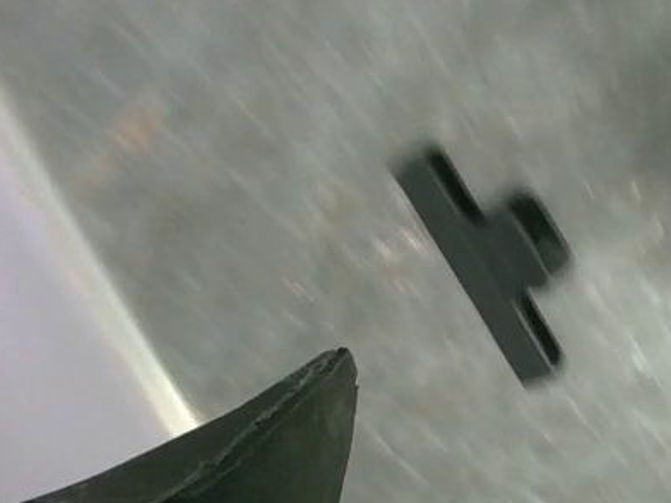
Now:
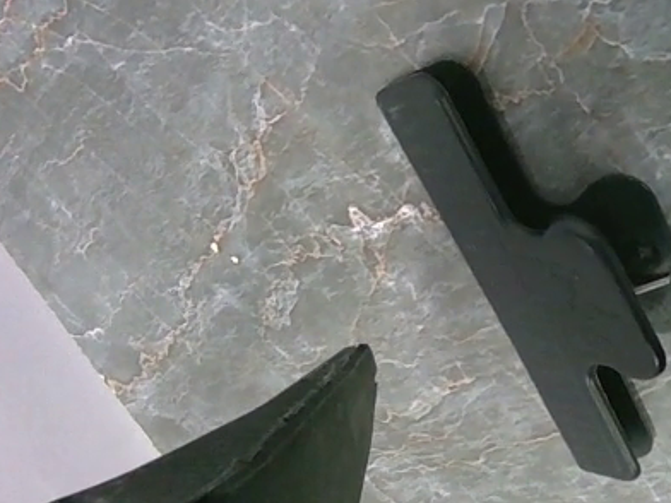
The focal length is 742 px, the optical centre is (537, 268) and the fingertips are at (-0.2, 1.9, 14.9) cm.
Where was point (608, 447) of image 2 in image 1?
[538, 361]
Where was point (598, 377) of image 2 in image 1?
[524, 307]
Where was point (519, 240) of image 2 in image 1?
[475, 235]
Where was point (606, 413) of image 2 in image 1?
[534, 337]
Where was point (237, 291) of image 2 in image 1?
[305, 318]
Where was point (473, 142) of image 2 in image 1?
[446, 188]
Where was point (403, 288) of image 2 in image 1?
[411, 293]
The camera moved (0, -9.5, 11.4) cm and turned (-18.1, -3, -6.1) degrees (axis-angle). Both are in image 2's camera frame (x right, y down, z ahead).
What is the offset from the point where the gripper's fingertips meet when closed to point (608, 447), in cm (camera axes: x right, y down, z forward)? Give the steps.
Match in image 1: (538, 361)
Lens distortion: small
Corrected for the turn = (538, 361) rotated by (18.1, 3, 6.1) degrees = (580, 126)
Parallax in y = 126 − 447 = -321 px
Pixels from centre = 126 − 268 = -142 px
Depth = (focal length × move down − pixels from centre × move ahead) ÷ parallax = (742 × (-9.5) − (-142) × 11.4) ÷ (-321) = (-7049 − (-1618.8)) ÷ (-321) = -5430.2 ÷ (-321) = 16.9 cm
Right of the camera = (x − centre x) × depth ÷ focal length = (608 − 537) × 16.9 ÷ 742 = 1.6 cm
Down from the camera = (y − centre y) × depth ÷ focal length = (447 − 268) × 16.9 ÷ 742 = 4.1 cm
From the fingertips = (right, down, depth) − fingertips = (1.6, 4.1, 16.9) − (-0.2, 1.9, 14.9) = (1.8, 2.2, 2.0) cm
Between the fingers? no
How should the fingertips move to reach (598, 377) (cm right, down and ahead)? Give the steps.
Match in image 1: (524, 307)
Lens distortion: small
Corrected for the turn = (524, 307) rotated by (18.1, 3, 6.1) degrees = (572, 69)
Parallax in y = 69 − 377 = -308 px
Pixels from centre = 69 − 268 = -199 px
Depth = (focal length × move down − pixels from centre × move ahead) ÷ parallax = (742 × (-9.5) − (-199) × 11.4) ÷ (-308) = (-7049 − (-2268.6)) ÷ (-308) = -4780.4 ÷ (-308) = 15.5 cm
Right of the camera = (x − centre x) × depth ÷ focal length = (598 − 537) × 15.5 ÷ 742 = 1.3 cm
Down from the camera = (y − centre y) × depth ÷ focal length = (377 − 268) × 15.5 ÷ 742 = 2.3 cm
From the fingertips = (right, down, depth) − fingertips = (1.3, 2.3, 15.5) − (-0.2, 1.9, 14.9) = (1.5, 0.4, 0.6) cm
Between the fingers? yes
